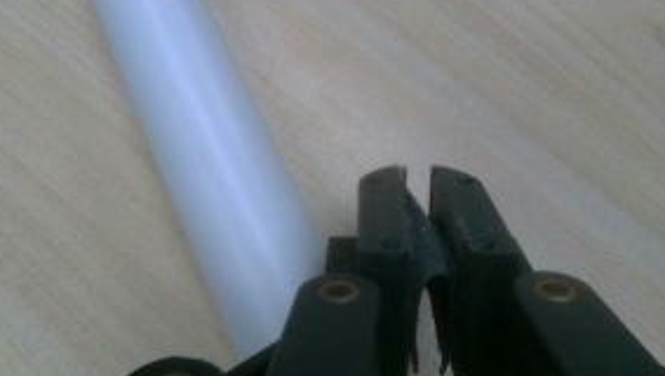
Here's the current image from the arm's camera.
The toothbrush at (x=193, y=139) or pixel (x=445, y=191), farther from camera? Tell me briefly.
Answer:
The toothbrush at (x=193, y=139) lies farther out.
Pixel (x=572, y=323) or pixel (x=224, y=38), farther from camera? Tell me briefly.
Answer:
Pixel (x=224, y=38) lies farther out.
Pixel (x=466, y=280) or pixel (x=612, y=233), farther from camera? Tell me briefly.
Answer:
Pixel (x=612, y=233) lies farther out.
Pixel (x=59, y=85) or pixel (x=346, y=252), farther from camera? Tell me briefly.
Answer:
Pixel (x=59, y=85) lies farther out.
Measure how far the toothbrush at (x=193, y=139) and pixel (x=346, y=252) are from each other. Tell me briefly.
Answer:
roughly 0.052 metres
